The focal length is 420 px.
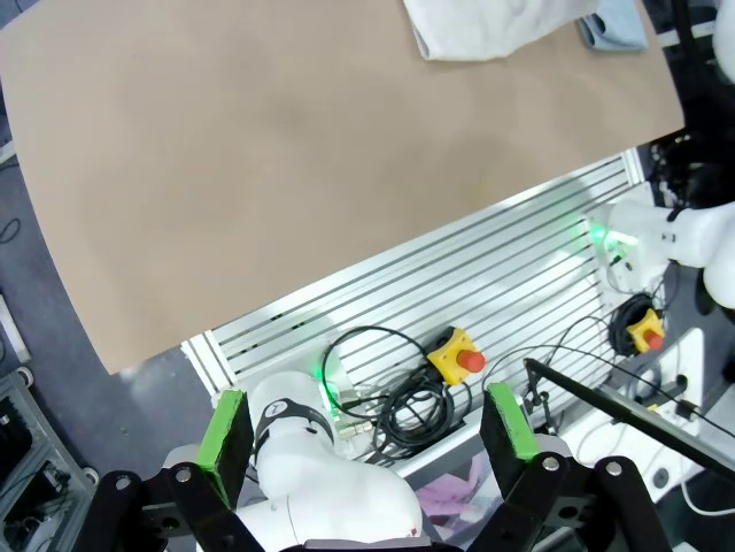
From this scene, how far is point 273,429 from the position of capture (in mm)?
556

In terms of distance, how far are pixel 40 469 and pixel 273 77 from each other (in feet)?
5.257

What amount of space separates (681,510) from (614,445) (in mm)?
688

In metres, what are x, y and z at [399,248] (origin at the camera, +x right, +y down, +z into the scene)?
(0.060, -0.063, 0.729)

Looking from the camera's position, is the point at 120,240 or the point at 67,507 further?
the point at 67,507

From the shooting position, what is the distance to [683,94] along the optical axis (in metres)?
1.558

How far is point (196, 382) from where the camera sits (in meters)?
1.423

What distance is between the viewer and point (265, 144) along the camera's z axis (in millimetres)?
521

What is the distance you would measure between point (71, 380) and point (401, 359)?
4.392ft

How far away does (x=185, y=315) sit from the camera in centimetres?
53.7

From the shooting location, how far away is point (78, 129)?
0.456 m

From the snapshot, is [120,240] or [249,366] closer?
[120,240]

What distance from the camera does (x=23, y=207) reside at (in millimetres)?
1158

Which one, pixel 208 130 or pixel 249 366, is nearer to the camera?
pixel 208 130

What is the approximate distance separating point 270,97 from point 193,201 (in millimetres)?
173

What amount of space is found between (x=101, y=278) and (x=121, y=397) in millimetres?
1122

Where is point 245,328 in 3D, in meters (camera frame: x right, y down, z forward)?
(-0.207, 0.075, 0.700)

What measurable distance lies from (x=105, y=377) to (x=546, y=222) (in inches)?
60.41

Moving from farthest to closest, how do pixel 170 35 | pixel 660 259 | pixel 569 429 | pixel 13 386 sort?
pixel 13 386 → pixel 569 429 → pixel 660 259 → pixel 170 35

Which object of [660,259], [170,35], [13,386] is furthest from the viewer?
[13,386]

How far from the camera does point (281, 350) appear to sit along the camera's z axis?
719 mm

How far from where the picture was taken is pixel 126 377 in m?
1.361

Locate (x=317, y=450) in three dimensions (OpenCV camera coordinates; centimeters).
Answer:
(-5.9, 20.6, 49.1)
